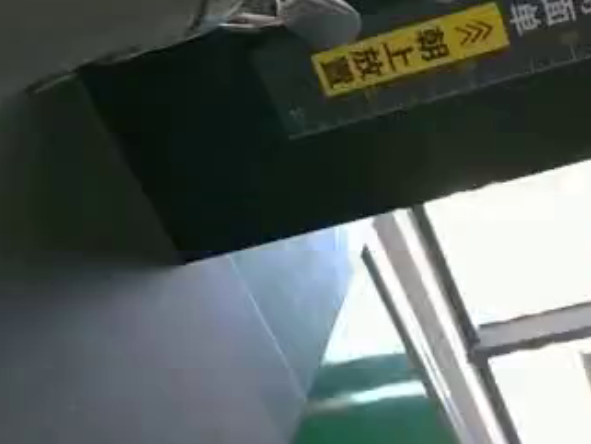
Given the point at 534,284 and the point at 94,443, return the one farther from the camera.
The point at 534,284
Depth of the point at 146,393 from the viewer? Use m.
~0.384 metres
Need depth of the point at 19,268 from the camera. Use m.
~0.332 metres
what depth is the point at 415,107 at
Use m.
~0.356 metres
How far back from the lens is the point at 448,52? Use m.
~0.341 metres
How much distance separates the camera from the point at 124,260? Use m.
~0.391 metres
